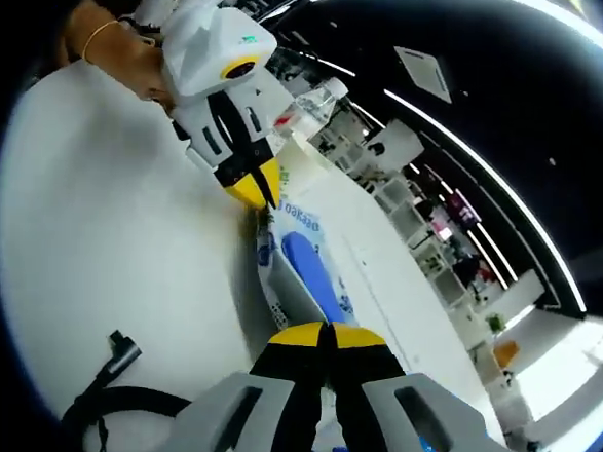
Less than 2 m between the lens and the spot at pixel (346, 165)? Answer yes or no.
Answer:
no
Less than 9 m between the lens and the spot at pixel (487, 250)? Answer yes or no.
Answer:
yes
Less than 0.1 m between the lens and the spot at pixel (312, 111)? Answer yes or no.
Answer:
no
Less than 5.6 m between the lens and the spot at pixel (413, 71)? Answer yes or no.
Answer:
yes
